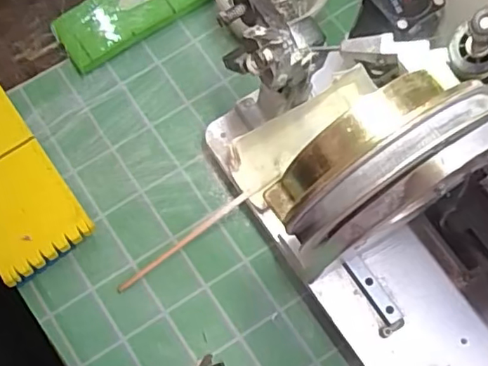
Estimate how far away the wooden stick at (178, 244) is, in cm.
43.6
